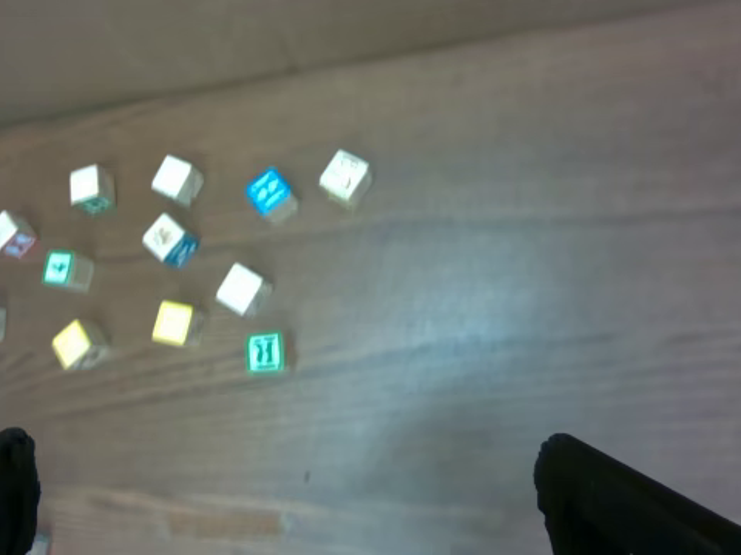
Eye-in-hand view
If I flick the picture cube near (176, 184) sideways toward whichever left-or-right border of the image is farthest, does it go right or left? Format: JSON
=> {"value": "right"}
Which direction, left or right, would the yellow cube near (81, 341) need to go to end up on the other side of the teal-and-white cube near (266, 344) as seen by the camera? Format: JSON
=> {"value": "right"}
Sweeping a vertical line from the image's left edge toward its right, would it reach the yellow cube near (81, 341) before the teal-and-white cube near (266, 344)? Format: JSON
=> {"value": "yes"}
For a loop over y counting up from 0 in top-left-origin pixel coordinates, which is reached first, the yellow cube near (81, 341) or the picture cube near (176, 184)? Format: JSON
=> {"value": "the picture cube"}
